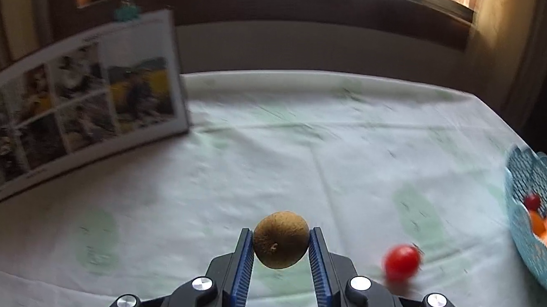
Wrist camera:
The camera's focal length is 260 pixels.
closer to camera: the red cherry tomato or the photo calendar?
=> red cherry tomato
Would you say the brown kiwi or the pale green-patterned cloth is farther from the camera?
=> pale green-patterned cloth
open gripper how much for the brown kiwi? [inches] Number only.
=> 1.0
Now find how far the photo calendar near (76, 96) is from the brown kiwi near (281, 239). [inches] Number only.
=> 9.8
